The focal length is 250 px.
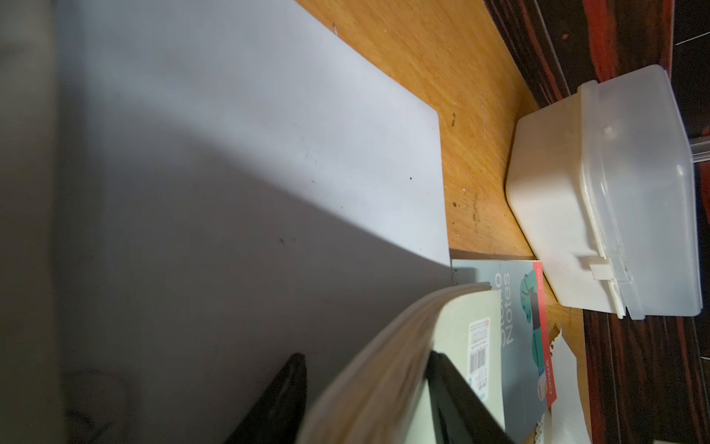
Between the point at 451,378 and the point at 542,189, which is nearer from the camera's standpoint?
the point at 451,378

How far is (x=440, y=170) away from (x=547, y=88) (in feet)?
1.221

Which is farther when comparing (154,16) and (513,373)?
(513,373)

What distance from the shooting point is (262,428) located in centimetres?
6.1

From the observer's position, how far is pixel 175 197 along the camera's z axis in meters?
0.074

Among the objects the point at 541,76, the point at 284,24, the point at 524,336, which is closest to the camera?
the point at 284,24

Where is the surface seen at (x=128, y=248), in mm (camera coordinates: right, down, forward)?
(-63, 6, 66)

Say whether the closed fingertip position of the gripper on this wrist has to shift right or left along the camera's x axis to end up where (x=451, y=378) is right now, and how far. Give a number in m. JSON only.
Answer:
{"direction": "right", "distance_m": 0.028}

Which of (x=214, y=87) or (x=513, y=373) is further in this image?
(x=513, y=373)

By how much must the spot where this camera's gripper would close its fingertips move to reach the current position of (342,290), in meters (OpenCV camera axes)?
(-0.009, -0.022, 0.016)

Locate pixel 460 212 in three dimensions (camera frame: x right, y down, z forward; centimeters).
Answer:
(7.8, -0.8, 19.6)

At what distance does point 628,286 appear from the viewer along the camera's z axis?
27.1cm

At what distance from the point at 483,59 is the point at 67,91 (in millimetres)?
310

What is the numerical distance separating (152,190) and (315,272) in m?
0.059

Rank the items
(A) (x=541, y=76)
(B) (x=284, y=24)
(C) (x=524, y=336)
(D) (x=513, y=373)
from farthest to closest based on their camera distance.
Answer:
(A) (x=541, y=76), (C) (x=524, y=336), (D) (x=513, y=373), (B) (x=284, y=24)

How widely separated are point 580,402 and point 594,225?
37.8cm

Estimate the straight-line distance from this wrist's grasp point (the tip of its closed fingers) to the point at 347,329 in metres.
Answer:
0.018

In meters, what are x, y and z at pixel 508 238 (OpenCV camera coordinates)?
(0.154, 0.015, 0.261)

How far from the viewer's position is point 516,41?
0.349 meters

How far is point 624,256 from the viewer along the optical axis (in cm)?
24.4

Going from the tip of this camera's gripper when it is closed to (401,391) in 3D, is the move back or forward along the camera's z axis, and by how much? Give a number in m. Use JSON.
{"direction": "back", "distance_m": 0.018}

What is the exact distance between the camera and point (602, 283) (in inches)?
11.24

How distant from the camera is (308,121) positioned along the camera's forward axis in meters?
0.108

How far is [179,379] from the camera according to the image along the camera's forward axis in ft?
0.233

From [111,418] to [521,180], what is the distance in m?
0.317

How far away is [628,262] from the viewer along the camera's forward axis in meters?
0.248

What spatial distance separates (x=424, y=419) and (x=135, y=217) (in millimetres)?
106
